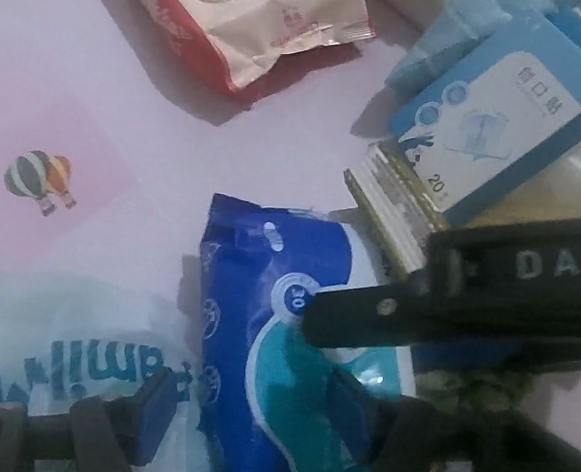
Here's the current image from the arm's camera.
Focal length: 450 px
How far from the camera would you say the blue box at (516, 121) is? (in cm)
18.2 cm
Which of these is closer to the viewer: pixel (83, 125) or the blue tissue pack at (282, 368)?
The blue tissue pack at (282, 368)
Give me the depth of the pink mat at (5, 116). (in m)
0.241 m
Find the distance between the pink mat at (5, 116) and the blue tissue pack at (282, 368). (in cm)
23.8 cm
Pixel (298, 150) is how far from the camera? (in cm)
24.5 cm
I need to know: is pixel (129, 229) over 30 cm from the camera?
No
